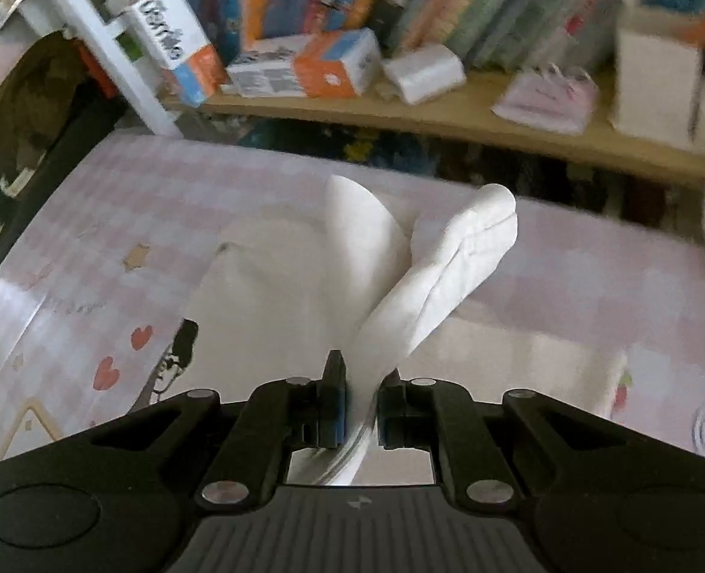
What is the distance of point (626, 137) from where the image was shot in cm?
23.8

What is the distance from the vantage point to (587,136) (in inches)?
9.93

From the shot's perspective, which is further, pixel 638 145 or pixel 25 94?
pixel 25 94

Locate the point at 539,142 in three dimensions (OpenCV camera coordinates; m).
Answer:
(0.124, -0.094, 0.270)

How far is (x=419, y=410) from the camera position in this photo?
9.2cm

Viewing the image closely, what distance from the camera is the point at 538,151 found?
0.277 m

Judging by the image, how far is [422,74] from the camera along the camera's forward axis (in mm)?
304

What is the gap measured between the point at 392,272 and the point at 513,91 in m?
0.225

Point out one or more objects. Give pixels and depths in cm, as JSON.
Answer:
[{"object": "pink checked bedcover", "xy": [88, 239], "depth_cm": 47.3}]

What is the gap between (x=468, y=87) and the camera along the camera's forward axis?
12.39 inches

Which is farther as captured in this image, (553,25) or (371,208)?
(553,25)

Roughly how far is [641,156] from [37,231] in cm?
73.6

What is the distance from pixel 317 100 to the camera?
377mm

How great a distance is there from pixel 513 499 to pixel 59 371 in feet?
1.447

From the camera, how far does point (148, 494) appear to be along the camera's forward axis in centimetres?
5.5

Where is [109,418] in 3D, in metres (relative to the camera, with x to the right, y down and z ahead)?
(-0.195, 0.109, 0.314)

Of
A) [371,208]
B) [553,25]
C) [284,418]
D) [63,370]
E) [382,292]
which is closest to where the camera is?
[284,418]

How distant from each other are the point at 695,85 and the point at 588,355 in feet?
0.550
